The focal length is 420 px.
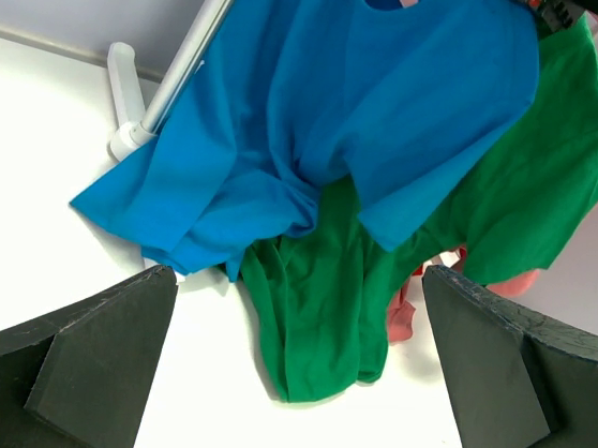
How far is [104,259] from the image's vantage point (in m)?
0.40

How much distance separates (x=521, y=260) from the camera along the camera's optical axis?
1.548 feet

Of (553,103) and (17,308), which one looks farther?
(553,103)

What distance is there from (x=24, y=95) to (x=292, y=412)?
0.44m

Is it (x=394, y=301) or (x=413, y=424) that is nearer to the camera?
(x=413, y=424)

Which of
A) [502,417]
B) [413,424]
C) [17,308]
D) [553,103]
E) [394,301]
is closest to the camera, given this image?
[502,417]

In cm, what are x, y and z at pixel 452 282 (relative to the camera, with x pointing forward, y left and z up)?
(12.3, -4.6, -1.7)

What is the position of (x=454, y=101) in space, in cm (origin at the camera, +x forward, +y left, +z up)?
(40.5, -15.3, 12.0)

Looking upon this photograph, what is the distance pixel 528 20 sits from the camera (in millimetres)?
362

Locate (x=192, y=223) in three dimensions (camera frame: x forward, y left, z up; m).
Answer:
(0.422, 0.106, 0.000)

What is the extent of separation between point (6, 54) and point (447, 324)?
0.57 metres

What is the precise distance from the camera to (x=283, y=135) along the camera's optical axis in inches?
20.29

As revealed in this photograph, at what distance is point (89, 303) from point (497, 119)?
1.284ft

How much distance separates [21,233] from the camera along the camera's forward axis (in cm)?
37.1

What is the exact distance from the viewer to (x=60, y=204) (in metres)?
0.41

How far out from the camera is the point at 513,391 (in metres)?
0.08

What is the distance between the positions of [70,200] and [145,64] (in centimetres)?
32.4

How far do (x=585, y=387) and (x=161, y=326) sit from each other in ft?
0.39

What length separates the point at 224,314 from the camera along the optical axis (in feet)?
1.43

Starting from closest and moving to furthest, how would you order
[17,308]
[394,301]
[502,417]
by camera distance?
[502,417], [17,308], [394,301]

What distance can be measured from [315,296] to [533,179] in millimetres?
283

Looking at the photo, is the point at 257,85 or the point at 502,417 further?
the point at 257,85

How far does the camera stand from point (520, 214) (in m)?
0.47
